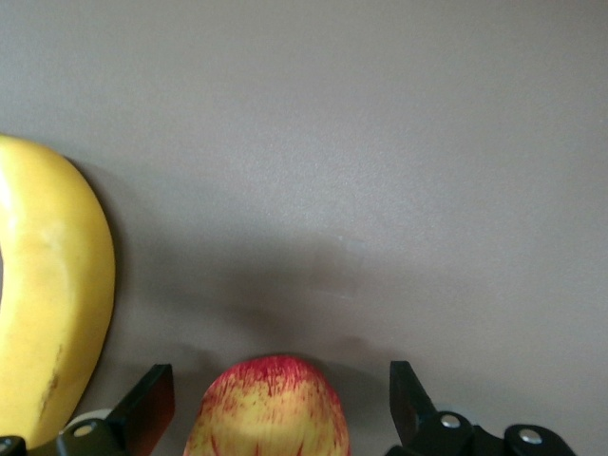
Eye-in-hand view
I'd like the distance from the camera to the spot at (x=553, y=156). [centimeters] The spot at (x=553, y=156) sits about 18.4 cm away.
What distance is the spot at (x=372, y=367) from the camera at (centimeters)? It's about 18.3 cm away.
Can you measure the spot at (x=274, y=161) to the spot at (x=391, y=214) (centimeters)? Close to 6.4 cm.
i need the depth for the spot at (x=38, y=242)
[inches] It's roughly 5.8 in from the lens.
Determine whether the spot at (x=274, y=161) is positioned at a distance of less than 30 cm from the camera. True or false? True
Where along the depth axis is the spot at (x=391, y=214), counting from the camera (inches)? 7.2 in, roughly.
